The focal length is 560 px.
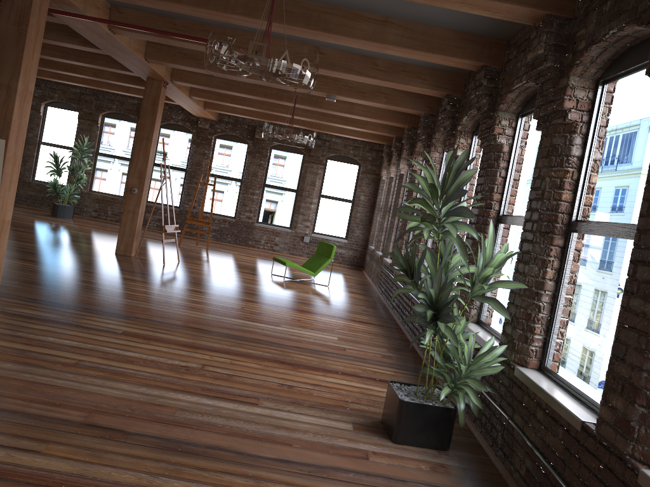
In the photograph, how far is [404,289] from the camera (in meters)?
4.04

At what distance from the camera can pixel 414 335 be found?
7.14m

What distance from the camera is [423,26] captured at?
5.33 metres

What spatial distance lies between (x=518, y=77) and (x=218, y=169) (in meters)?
10.8

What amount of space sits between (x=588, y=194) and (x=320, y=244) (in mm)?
7560

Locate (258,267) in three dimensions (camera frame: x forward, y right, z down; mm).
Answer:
(11352, -1352, 1018)

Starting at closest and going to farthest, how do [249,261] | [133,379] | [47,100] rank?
1. [133,379]
2. [249,261]
3. [47,100]

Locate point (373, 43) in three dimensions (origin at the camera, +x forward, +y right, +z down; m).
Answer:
(5.36, 0.46, -1.66)

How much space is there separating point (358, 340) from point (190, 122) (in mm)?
9488

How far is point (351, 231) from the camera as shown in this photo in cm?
1469

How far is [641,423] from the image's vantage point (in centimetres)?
246

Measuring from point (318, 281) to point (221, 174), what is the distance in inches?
201

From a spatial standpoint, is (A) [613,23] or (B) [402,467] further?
(B) [402,467]

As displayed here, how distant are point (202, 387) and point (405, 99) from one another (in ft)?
17.9

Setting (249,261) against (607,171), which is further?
(249,261)

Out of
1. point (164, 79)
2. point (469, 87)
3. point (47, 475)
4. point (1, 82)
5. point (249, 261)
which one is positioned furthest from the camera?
point (249, 261)

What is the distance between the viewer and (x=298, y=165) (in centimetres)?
1475

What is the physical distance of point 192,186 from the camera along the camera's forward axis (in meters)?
14.5

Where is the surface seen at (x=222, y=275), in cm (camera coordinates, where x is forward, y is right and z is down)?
(959, -175, 99)

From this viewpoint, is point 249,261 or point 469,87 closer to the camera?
point 469,87

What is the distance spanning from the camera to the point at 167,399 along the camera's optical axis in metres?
3.90

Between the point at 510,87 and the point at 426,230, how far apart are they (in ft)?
6.56

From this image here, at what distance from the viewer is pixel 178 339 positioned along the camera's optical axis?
17.6ft
